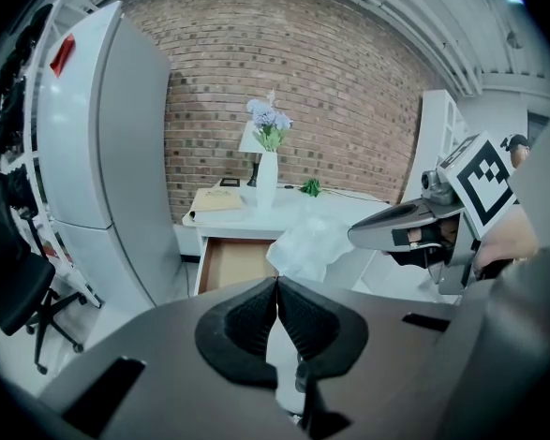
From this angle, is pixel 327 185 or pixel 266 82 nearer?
pixel 266 82

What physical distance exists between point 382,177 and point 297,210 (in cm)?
114.3

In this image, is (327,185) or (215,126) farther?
(327,185)

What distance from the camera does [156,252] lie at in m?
0.721

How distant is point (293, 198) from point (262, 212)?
267 millimetres

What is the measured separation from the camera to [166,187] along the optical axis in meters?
0.800

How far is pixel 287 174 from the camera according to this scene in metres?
0.978

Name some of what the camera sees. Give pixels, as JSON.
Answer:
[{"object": "pale wad", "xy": [313, 243]}]

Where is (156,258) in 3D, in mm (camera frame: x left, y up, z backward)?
(727, -251, -707)

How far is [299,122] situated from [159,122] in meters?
0.874

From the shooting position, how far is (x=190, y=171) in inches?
33.23

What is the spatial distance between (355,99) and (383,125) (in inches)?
14.39

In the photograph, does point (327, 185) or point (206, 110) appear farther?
point (327, 185)

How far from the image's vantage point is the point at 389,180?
3.804 ft

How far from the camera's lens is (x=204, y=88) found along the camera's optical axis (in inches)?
23.90

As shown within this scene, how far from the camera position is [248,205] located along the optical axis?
55.4cm

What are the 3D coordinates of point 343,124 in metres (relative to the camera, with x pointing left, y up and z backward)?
(-0.511, 0.703, -0.854)

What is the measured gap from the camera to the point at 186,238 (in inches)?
41.19
